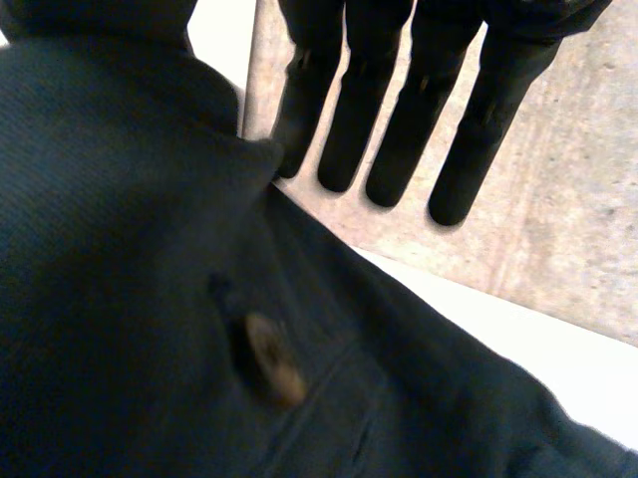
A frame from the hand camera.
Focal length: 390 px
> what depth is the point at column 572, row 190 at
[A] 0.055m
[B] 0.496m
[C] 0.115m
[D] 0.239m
B
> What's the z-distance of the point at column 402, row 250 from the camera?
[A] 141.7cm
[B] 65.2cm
B
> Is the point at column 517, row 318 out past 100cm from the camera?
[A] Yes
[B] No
B
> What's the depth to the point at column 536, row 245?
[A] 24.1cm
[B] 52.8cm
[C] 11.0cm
B
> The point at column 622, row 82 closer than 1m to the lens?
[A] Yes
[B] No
A
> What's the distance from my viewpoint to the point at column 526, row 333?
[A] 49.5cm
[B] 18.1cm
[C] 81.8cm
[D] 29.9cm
A
